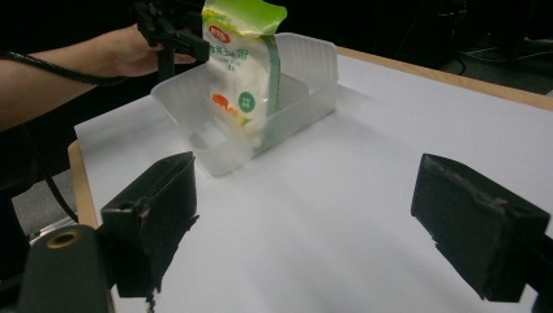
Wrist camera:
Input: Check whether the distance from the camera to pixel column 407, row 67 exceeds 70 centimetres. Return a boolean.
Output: false
